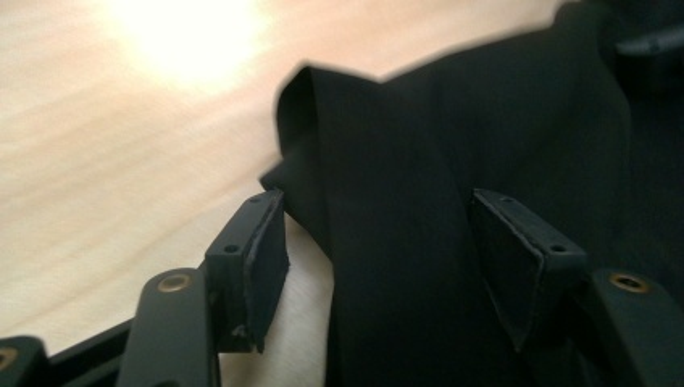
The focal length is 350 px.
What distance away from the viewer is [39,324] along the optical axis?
98 mm

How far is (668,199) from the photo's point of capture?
16.4 cm

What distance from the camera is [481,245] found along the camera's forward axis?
0.11m

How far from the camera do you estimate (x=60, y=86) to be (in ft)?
0.45

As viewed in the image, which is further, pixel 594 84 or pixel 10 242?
pixel 594 84

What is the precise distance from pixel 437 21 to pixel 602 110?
0.10 metres

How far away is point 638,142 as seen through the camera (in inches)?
7.15

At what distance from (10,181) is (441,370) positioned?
5.70 inches

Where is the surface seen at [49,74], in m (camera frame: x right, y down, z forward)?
(-0.117, -0.048, 0.139)

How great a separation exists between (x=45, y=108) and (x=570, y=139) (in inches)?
9.03

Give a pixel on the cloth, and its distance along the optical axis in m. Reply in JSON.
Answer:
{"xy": [387, 200], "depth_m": 0.121}

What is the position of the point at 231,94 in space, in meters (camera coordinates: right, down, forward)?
(-0.048, -0.043, 0.150)

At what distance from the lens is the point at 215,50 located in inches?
6.32

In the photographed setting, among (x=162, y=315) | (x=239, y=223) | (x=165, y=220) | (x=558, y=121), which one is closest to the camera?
(x=162, y=315)

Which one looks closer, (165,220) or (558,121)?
(165,220)

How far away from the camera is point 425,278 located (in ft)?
0.34

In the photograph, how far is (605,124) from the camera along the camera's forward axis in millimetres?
179

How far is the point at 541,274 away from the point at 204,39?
0.17m
